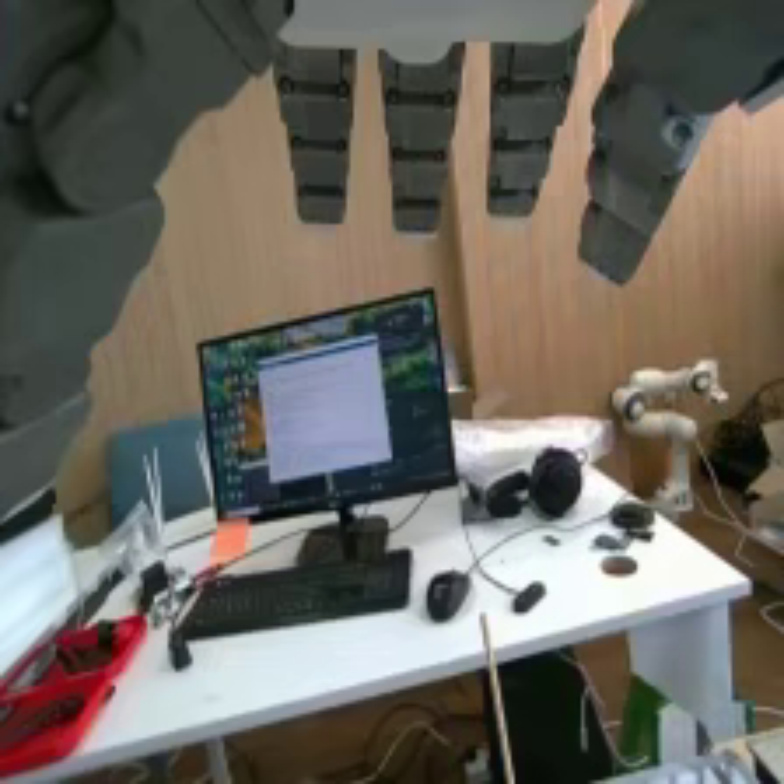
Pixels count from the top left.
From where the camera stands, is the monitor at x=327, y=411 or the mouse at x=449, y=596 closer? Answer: the mouse
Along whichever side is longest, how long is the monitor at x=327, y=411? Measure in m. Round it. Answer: 0.53 m
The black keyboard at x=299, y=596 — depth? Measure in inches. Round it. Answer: 36 in
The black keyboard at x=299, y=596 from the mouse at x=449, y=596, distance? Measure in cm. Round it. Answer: 30 cm
